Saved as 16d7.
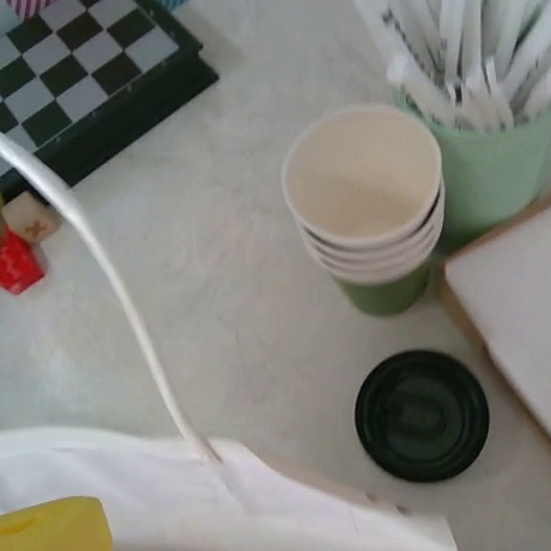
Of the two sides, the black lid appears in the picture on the right.
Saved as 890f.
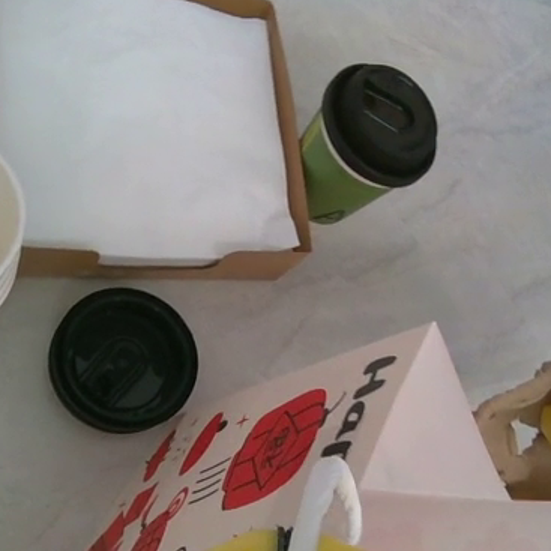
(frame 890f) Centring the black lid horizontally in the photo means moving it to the right.
